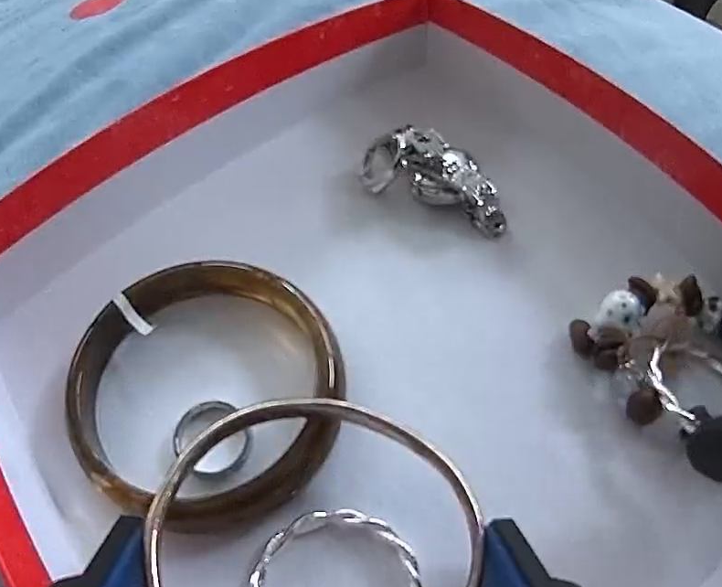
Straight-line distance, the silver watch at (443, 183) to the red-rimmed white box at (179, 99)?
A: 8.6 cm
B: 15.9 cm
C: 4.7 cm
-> A
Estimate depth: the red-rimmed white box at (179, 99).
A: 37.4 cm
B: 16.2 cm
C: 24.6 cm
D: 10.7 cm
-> B
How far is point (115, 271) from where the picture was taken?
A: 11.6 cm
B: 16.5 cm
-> B
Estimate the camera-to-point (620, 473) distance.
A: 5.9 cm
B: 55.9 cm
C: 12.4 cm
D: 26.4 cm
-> C
